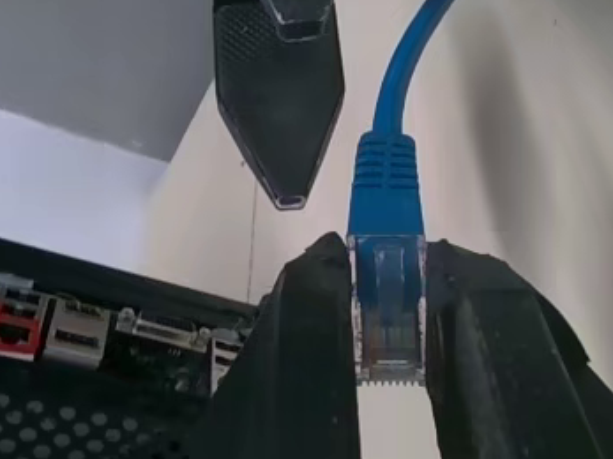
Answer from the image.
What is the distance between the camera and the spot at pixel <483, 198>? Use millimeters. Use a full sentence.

Seen from the camera, the spot at pixel <483, 198> lies at a depth of 209mm.

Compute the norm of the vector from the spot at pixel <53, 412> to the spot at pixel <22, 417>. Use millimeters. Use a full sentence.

Taking depth into account, the spot at pixel <53, 412> and the spot at pixel <22, 417> are 10mm apart.

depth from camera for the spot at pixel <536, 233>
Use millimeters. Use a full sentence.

The spot at pixel <536, 233> lies at roughly 180mm from the camera.

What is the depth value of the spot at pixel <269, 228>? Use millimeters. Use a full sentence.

From the viewpoint of this photo, the spot at pixel <269, 228> is 407mm away.

